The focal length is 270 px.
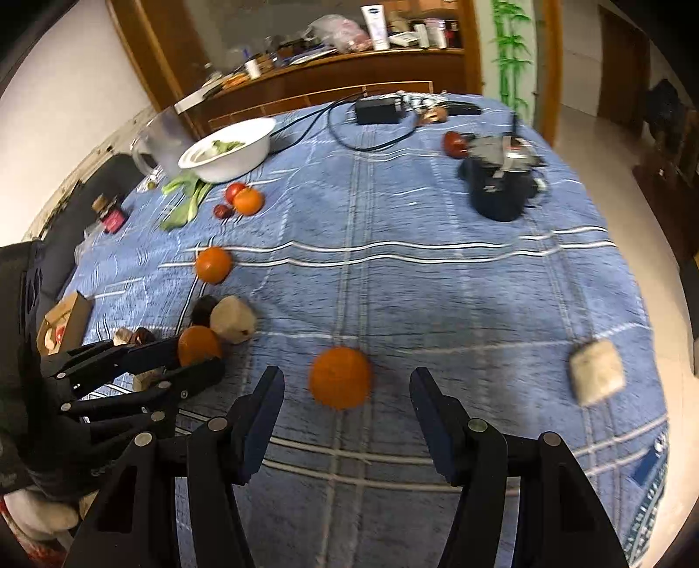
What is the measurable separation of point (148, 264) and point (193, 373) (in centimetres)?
23.4

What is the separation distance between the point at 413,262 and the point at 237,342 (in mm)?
138

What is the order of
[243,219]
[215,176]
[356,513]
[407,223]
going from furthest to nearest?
[215,176] → [243,219] → [407,223] → [356,513]

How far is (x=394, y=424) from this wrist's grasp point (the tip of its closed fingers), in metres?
0.04

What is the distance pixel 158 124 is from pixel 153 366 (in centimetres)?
41.3

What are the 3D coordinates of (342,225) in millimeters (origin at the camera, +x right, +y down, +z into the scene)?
(-2, -65, 222)

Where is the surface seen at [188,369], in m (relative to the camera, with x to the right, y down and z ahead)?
(-0.092, 0.040, 0.135)

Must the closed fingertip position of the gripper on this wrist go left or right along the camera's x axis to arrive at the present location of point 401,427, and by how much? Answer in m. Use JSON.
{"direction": "right", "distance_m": 0.029}

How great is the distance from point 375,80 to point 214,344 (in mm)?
828

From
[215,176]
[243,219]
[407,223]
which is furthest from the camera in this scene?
[215,176]

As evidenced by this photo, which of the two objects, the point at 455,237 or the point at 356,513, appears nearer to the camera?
the point at 356,513

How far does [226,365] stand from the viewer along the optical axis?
17.6 cm

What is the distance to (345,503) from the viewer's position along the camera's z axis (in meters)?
0.11

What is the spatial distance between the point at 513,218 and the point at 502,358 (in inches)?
4.83

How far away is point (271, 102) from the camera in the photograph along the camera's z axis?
2.411 ft

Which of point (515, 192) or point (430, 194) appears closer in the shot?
point (515, 192)

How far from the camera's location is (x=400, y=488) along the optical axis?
0.11 metres

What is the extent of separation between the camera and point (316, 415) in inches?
5.68

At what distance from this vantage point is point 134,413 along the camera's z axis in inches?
3.56

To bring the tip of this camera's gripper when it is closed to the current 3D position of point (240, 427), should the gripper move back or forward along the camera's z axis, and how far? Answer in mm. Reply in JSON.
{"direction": "back", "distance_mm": 56}

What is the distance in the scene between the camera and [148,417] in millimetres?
88

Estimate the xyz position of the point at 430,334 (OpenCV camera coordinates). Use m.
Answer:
(0.051, 0.019, 0.154)

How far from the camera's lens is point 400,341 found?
15.6 centimetres

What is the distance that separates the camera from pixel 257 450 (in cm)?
7.5

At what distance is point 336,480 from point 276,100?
1035 millimetres

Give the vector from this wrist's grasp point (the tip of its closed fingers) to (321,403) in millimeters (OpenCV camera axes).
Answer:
(-15, 23, 18)

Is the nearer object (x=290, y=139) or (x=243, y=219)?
(x=243, y=219)
